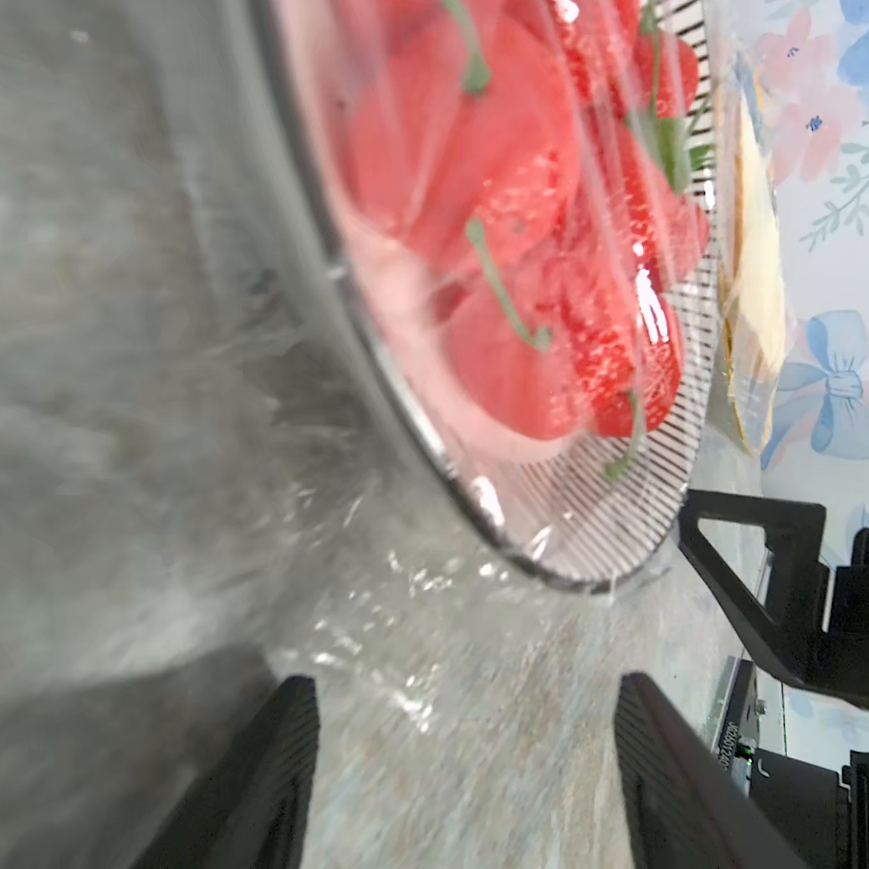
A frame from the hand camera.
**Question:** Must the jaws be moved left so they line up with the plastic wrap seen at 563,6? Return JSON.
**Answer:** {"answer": false}

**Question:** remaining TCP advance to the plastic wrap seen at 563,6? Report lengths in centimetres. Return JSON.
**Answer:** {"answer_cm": 4.7}

